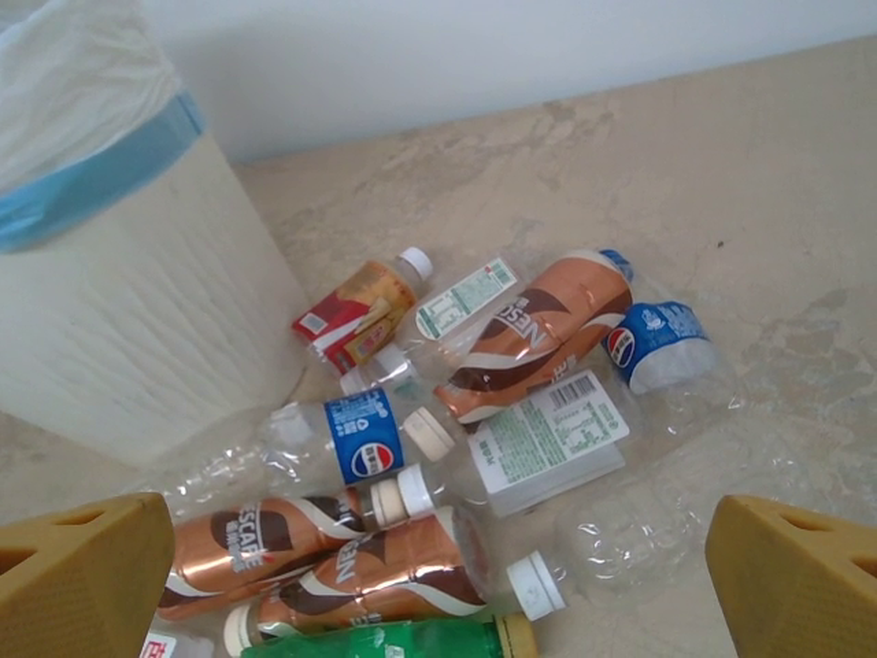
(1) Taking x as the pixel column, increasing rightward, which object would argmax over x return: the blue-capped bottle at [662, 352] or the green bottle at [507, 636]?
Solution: The blue-capped bottle
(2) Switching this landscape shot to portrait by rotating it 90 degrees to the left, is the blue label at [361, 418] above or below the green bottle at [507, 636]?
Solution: Below
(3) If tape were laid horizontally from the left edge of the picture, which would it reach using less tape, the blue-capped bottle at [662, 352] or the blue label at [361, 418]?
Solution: The blue label
